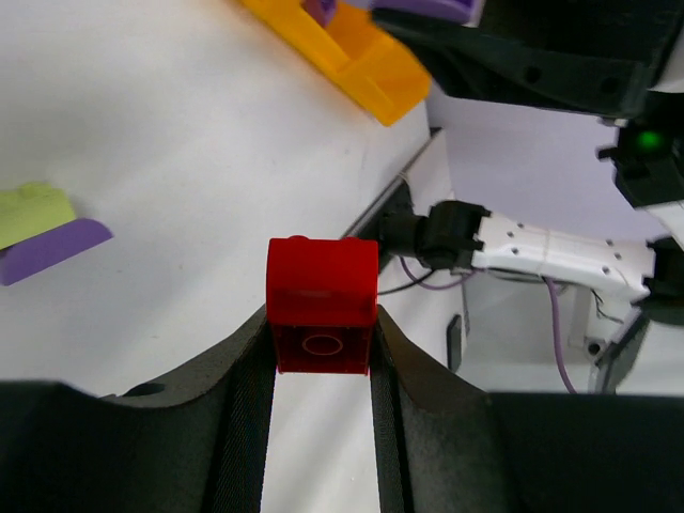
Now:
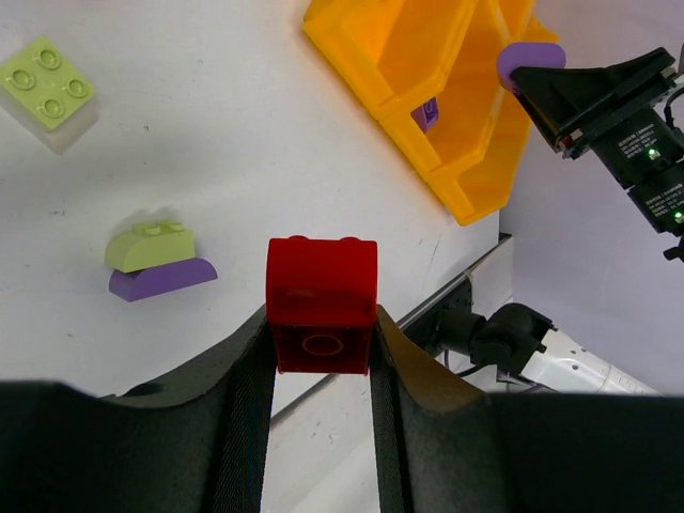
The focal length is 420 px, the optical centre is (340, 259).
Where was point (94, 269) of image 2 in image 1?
out of view
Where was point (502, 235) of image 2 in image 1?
[433, 129]
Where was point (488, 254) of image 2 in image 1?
[422, 153]
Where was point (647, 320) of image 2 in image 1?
[579, 186]
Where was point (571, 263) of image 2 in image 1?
[503, 144]
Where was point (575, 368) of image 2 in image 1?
[515, 251]
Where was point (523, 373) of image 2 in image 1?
[472, 264]
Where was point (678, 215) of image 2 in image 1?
moved
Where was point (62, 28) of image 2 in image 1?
out of view
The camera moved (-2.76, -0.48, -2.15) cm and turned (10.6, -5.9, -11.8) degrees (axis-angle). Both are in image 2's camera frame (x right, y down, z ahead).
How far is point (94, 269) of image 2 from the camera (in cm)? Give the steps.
Same point in image 1: out of view, so can't triangulate
Depth by eye ≈ 26.5 cm
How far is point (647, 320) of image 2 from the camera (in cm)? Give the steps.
Same point in image 1: (579, 186)
Lens distortion: small
Without the rotation = (579, 186) rotated by (-10.6, 5.9, 11.8) degrees = (641, 320)
Parallax in x = 641 − 647 = -6 px, too small to triangulate
Depth by eye ≈ 70.8 cm
